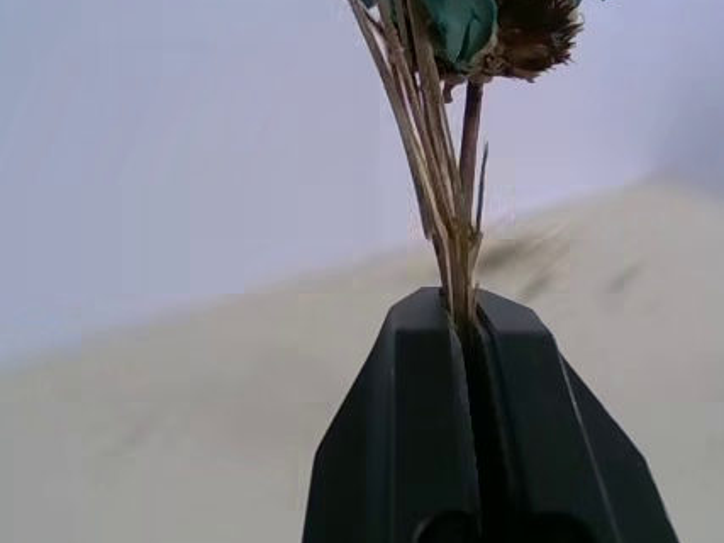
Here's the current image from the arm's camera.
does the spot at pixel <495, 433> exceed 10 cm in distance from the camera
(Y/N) N.
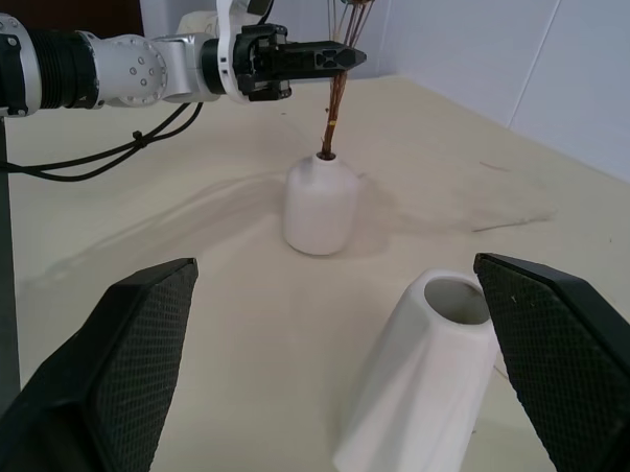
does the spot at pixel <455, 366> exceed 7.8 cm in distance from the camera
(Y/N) Y.
